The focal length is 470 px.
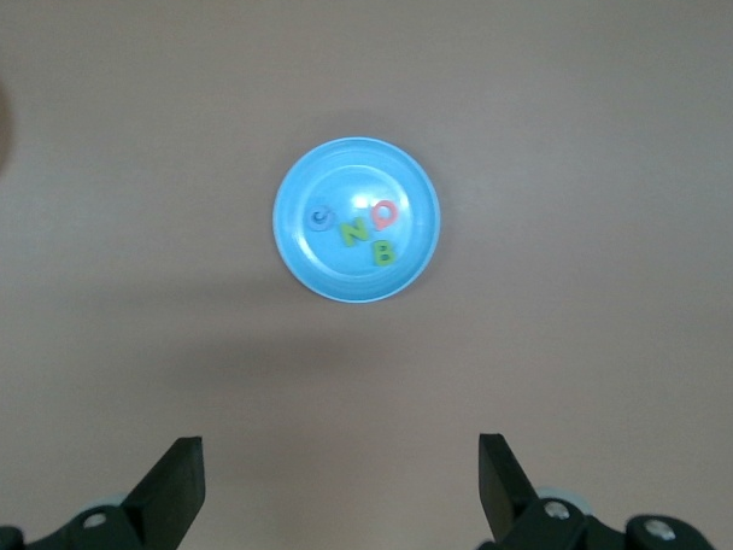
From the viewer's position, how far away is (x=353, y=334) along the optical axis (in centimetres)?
59.8

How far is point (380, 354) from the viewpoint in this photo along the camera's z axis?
1.966 feet

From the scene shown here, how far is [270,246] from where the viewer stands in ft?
1.935

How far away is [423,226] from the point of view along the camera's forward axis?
0.563 m

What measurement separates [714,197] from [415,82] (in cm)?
39.2

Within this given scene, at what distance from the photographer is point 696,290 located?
0.574m

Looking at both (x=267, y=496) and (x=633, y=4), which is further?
(x=267, y=496)

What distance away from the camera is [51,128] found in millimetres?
584

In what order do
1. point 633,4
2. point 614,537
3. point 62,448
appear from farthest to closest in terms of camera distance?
point 62,448 → point 633,4 → point 614,537

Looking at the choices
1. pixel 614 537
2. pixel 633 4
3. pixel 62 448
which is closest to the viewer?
pixel 614 537

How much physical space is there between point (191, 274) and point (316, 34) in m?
0.335

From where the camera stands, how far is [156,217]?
59.2 cm

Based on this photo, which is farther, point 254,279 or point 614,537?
point 254,279

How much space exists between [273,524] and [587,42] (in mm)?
734

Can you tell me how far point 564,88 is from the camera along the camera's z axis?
1.821 ft

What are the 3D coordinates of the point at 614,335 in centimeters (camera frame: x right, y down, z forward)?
(31.3, 7.7, 58.4)

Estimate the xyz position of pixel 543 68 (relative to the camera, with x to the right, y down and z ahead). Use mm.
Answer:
(212, -249, 553)

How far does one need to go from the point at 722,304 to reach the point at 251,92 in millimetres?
643

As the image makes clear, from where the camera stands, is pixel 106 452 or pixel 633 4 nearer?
pixel 633 4

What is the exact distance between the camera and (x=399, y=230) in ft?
1.879

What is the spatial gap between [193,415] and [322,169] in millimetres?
364

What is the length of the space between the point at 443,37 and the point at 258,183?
285 mm

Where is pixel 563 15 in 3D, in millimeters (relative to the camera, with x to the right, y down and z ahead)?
(234, -309, 546)
